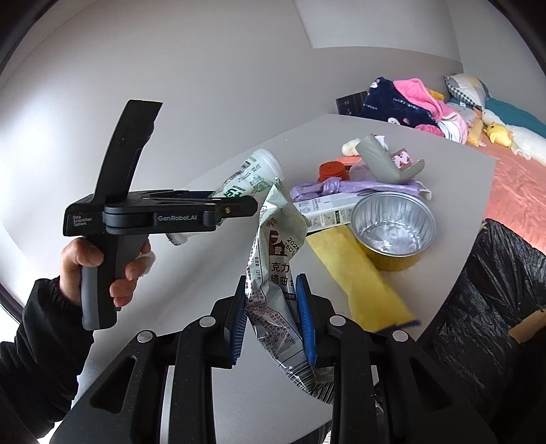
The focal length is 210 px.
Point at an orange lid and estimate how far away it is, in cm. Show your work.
Pixel: (332, 170)
Edges: (318, 172), (346, 170)
Size in pixels = sqrt((346 - 318)^2 + (172 - 170)^2) = 28 px
Real size: about 3.5 cm
Depth = focal length * real size / size in pixels = 210 * 3.5 / 28 = 26.2 cm
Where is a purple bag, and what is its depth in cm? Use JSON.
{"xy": [341, 188], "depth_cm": 22.1}
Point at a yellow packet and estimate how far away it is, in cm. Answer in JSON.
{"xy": [358, 283], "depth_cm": 15.7}
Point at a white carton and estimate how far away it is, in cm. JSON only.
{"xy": [327, 208], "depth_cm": 21.0}
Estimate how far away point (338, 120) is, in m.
0.485
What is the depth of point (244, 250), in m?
0.245
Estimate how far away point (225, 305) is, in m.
0.091
